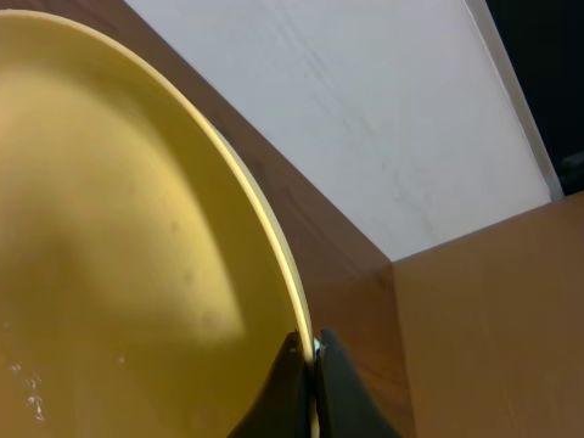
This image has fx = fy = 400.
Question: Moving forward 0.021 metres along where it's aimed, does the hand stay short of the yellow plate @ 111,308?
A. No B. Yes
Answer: B. Yes

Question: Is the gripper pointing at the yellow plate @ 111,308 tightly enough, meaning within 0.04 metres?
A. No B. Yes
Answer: A. No

